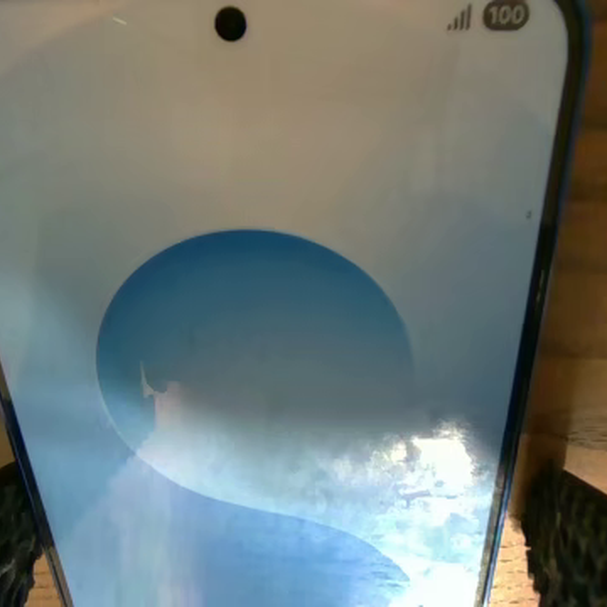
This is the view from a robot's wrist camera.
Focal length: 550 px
fingertip-to-phone at (248,177) distance (inches): 2
